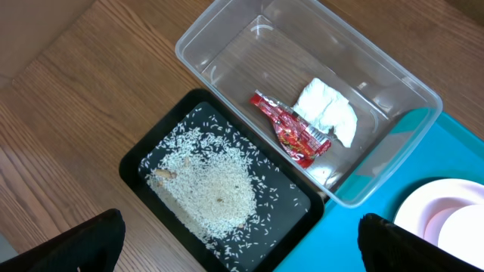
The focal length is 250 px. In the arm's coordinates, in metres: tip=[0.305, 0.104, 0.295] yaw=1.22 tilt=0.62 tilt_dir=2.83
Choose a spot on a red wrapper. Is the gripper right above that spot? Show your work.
Red wrapper: pixel (291, 130)
Going straight down, the gripper lands at: (247, 189)
Gap right in the image ≈ 0.066 m
Gap up in the image ≈ 0.090 m
Image right, in the arm's axes = (cos(yaw), sin(yaw)) = (cos(1.22), sin(1.22)) = (0.344, 0.939)
Image up, in the arm's axes = (-sin(yaw), cos(yaw)) = (-0.939, 0.344)
Move = gap right × image right + gap up × image up = 0.066 × (0.344, 0.939) + 0.090 × (-0.939, 0.344) = (-0.062, 0.093) m
Target = tip + move = (0.305, 0.104) + (-0.062, 0.093) = (0.243, 0.197) m
Distance to move = √((-0.062)² + 0.093²) = 0.112 m
Lined up (within 0.02 m)? 0.112 ≥ 0.02, so no
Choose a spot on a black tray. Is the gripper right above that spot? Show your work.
Black tray: pixel (135, 163)
Going straight down, the gripper lands at: (247, 189)
Gap right in the image ≈ -0.187 m
Gap up in the image ≈ 0.041 m
Image right, in the arm's axes = (cos(yaw), sin(yaw)) = (cos(1.22), sin(1.22)) = (0.344, 0.939)
Image up, in the arm's axes = (-sin(yaw), cos(yaw)) = (-0.939, 0.344)
Move = gap right × image right + gap up × image up = -0.187 × (0.344, 0.939) + 0.041 × (-0.939, 0.344) = (-0.103, -0.161) m
Target = tip + move = (0.305, 0.104) + (-0.103, -0.161) = (0.202, -0.057) m
Distance to move = √((-0.103)² + (-0.161)²) = 0.191 m
Lined up (within 0.02 m)? 0.191 ≥ 0.02, so no
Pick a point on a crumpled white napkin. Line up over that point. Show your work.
Crumpled white napkin: pixel (327, 112)
Going straight down, the gripper lands at: (247, 189)
Gap right in the image ≈ 0.119 m
Gap up in the image ≈ 0.117 m
Image right, in the arm's axes = (cos(yaw), sin(yaw)) = (cos(1.22), sin(1.22)) = (0.344, 0.939)
Image up, in the arm's axes = (-sin(yaw), cos(yaw)) = (-0.939, 0.344)
Move = gap right × image right + gap up × image up = 0.119 × (0.344, 0.939) + 0.117 × (-0.939, 0.344) = (-0.069, 0.152) m
Target = tip + move = (0.305, 0.104) + (-0.069, 0.152) = (0.236, 0.256) m
Distance to move = √((-0.069)² + 0.152²) = 0.167 m
Lined up to begin with (within 0.02 m)? 0.167 ≥ 0.02, so no
